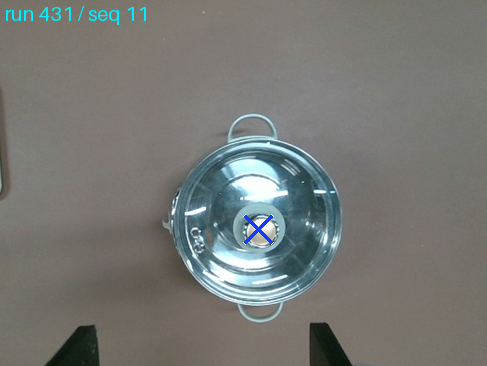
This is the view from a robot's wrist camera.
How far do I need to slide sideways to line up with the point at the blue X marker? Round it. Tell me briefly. About 5 centimeters to the right, I think.
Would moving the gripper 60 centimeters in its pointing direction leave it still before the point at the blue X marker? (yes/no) No
